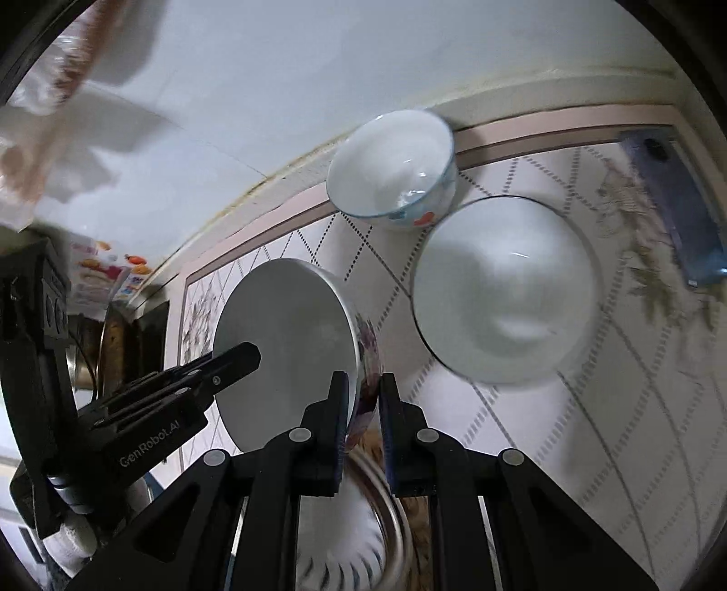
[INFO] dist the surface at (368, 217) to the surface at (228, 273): 304 millimetres
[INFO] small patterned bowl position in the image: (395, 168)
